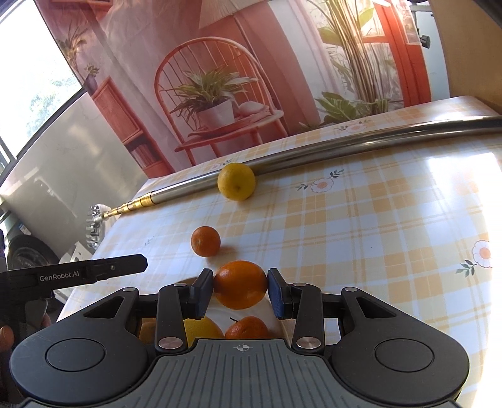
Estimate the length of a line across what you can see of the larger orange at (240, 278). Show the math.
Actual size ≈ 2.9 cm
Opposite edges: (240, 260), (240, 309)
Apparent size = 309 − 260 = 49 px
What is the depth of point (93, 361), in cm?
4.3
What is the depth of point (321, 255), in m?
0.219
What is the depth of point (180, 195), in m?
0.454
